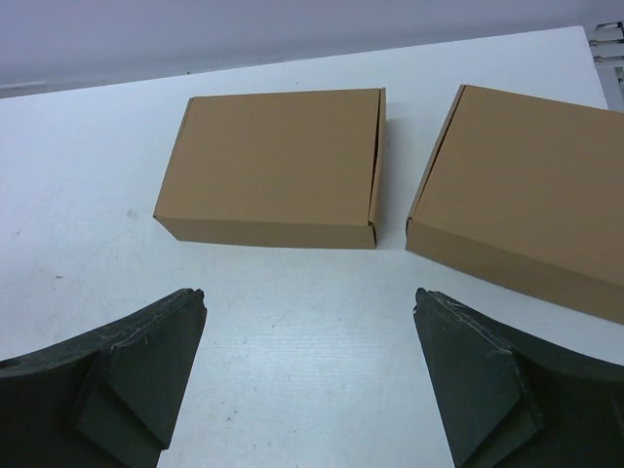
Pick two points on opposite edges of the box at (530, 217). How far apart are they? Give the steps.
Physical size ~ 20.0 cm
Edge pixels: (510, 288), (563, 103)
Size in the image = sqrt((563 - 510)**2 + (288 - 103)**2) = 192 px
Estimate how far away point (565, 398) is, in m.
0.063
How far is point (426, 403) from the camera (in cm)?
36.6
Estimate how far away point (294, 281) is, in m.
0.447
